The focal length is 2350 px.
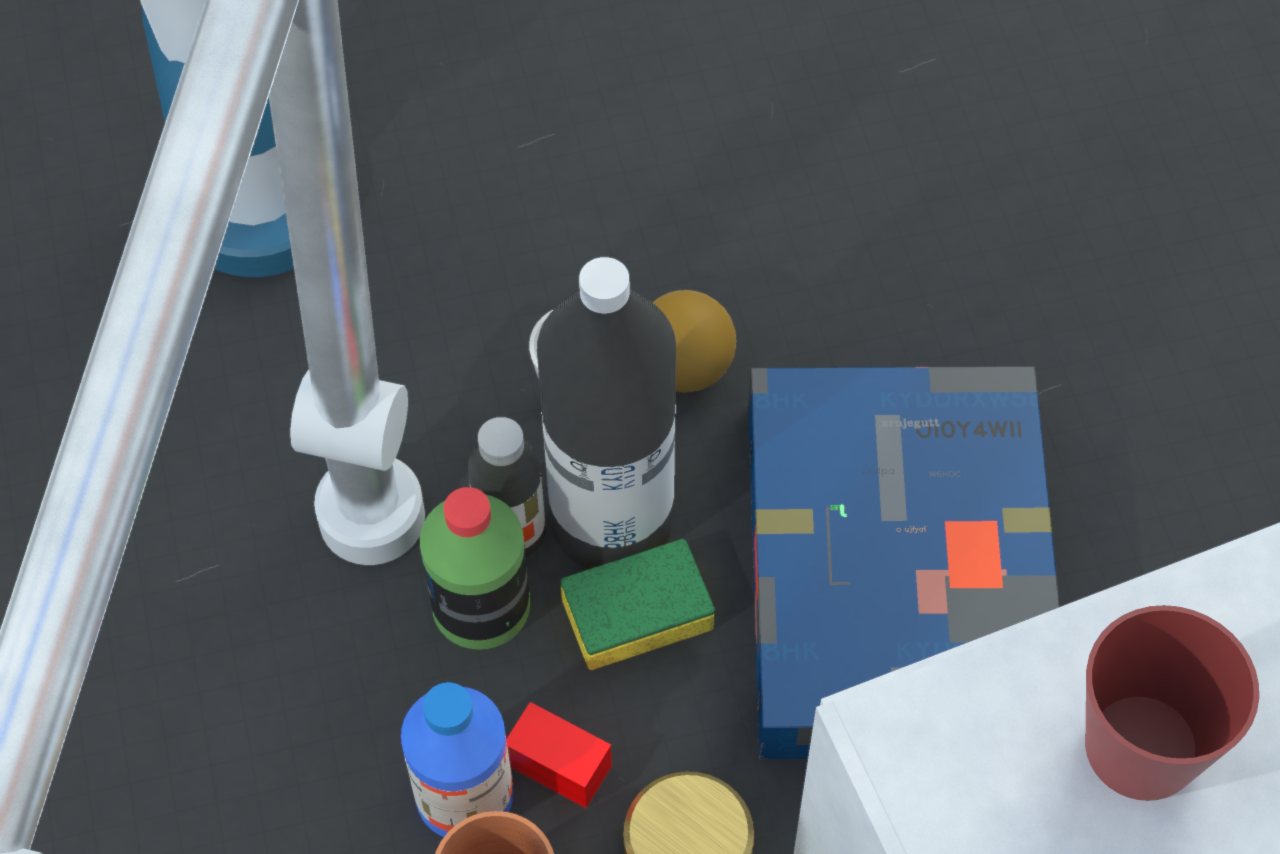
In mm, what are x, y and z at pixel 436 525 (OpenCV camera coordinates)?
(-134, 65, 1546)

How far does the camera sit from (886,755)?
4.176 ft

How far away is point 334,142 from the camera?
1316 mm

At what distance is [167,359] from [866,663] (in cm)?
60.2

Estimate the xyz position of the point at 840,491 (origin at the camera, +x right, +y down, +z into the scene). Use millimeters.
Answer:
(139, 45, 1627)

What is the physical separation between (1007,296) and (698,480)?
0.283 metres

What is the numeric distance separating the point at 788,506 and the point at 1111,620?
352 millimetres

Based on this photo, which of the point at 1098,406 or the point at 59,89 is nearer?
the point at 1098,406

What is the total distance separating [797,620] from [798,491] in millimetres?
98

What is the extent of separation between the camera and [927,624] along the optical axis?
1576 mm

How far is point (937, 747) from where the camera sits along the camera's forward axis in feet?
4.183

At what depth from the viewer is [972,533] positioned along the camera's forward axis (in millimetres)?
1610

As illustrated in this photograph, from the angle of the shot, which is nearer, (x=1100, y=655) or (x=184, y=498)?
(x=1100, y=655)

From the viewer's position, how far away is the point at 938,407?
165.9 cm

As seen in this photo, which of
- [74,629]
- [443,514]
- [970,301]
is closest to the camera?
[74,629]

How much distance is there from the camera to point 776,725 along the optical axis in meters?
1.540

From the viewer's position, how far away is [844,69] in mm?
1881
